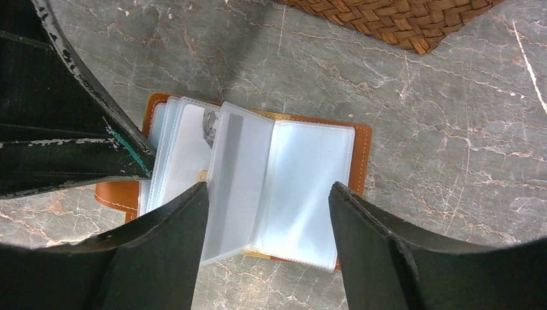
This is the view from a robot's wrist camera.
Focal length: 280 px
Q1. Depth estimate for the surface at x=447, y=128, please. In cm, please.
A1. 19.7 cm

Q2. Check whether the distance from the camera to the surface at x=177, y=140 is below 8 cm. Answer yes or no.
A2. no

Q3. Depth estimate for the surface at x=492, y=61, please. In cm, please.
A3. 19.4 cm

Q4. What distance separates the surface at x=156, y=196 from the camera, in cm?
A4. 15.3 cm

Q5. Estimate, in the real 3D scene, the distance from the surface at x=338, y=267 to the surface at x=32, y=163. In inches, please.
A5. 7.1 in

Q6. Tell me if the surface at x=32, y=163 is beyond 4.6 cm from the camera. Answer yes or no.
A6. yes

